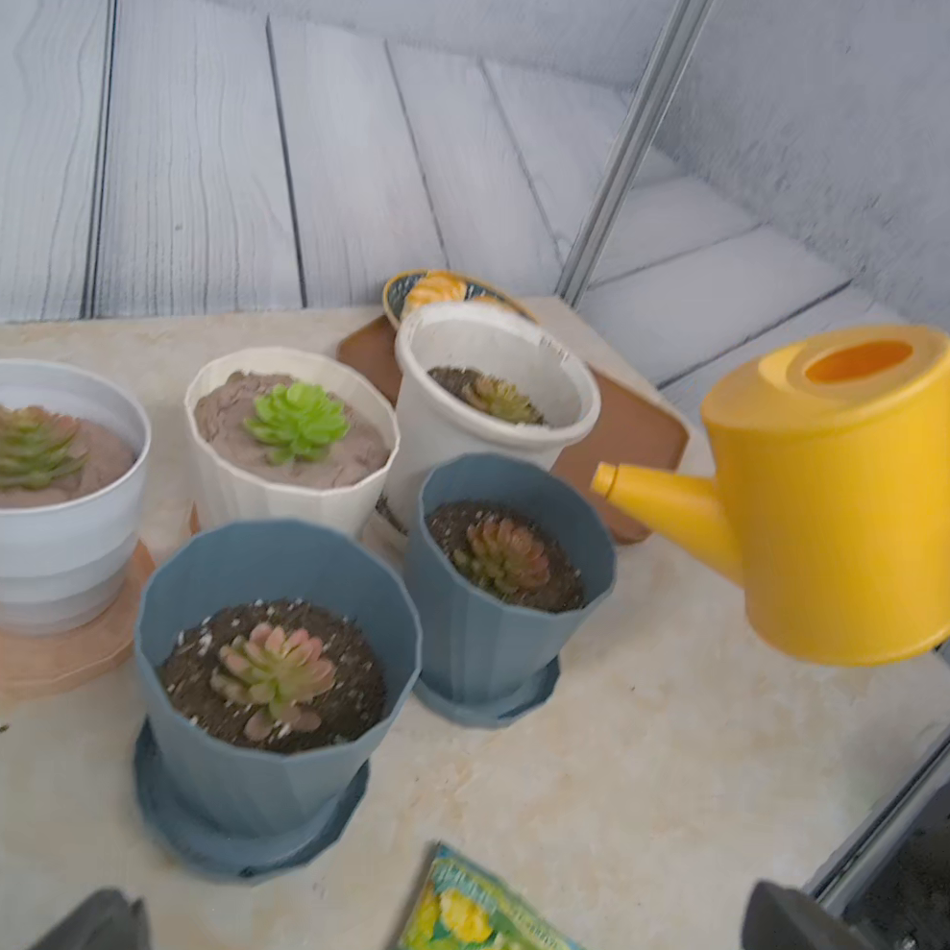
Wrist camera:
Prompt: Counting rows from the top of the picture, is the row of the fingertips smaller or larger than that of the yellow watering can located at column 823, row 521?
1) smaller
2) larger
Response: 2

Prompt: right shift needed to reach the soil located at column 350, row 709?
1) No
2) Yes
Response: 1

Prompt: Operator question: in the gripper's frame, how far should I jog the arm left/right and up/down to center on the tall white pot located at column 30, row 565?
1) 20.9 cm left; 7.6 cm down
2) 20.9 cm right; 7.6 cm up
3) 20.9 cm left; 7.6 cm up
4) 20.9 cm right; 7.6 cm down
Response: 1

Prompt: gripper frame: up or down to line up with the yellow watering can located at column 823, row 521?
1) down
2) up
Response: 1

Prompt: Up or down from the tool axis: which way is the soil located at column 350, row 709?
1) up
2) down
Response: 2

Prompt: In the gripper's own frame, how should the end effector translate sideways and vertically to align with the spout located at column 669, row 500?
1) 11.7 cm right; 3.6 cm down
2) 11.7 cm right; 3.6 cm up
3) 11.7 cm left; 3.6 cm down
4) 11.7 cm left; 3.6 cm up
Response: 1

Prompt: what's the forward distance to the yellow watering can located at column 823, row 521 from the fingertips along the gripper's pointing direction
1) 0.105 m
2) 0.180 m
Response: 2

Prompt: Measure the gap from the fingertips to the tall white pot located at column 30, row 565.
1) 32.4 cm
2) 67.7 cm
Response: 1

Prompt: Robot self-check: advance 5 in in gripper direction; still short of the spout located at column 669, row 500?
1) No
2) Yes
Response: 2

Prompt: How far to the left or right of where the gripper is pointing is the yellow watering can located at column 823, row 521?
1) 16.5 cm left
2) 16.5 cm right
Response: 2

